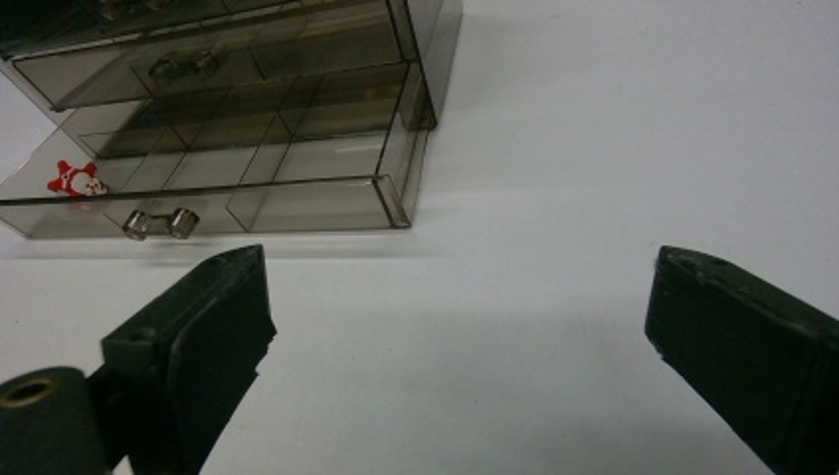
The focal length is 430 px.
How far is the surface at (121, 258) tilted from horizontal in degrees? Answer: 0°
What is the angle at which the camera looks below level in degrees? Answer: 47°
